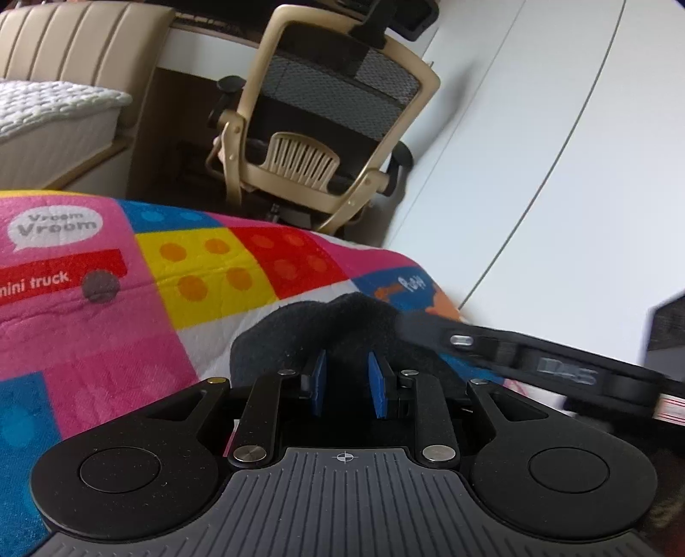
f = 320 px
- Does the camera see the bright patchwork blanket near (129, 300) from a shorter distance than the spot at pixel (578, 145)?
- Yes.
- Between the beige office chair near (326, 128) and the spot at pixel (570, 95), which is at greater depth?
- The beige office chair near (326, 128).
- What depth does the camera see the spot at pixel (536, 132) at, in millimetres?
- Roughly 490 mm.
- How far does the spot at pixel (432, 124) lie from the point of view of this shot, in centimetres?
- Roughly 85.6 cm.
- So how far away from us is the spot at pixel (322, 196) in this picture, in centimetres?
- Roughly 83.2 cm.
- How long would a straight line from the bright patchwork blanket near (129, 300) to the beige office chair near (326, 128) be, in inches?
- Roughly 30.0 in.
